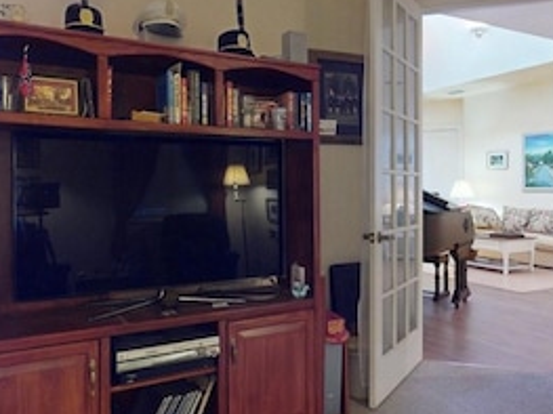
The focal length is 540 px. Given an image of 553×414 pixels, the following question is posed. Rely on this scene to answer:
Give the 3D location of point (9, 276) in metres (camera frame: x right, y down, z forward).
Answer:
(-1.11, 0.29, 2.36)

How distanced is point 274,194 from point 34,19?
138 centimetres

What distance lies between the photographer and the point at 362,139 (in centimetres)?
329

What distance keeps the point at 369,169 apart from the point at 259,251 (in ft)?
2.51

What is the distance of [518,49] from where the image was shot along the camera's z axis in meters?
7.02

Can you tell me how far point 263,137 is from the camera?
2.48m

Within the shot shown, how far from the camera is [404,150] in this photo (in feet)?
10.4

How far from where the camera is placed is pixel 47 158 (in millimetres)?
2175

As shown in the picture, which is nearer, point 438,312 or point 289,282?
point 289,282

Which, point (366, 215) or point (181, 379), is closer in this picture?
point (181, 379)

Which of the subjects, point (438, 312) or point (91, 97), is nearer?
point (91, 97)

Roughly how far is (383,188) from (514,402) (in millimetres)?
1379

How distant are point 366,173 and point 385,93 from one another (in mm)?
452

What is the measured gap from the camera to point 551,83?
8268 mm

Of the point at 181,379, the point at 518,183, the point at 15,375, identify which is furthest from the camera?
the point at 518,183

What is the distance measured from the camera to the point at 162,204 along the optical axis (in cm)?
236

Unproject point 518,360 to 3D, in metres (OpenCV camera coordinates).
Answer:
(1.66, 1.04, 3.57)

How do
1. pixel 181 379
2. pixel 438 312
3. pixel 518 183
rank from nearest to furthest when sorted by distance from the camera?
pixel 181 379, pixel 438 312, pixel 518 183

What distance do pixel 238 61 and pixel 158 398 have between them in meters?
1.48

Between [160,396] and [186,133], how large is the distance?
3.68 ft

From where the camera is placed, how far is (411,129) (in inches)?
129

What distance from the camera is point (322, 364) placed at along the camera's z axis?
2.57m

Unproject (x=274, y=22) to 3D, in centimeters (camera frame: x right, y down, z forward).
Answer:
(0, -107, 306)
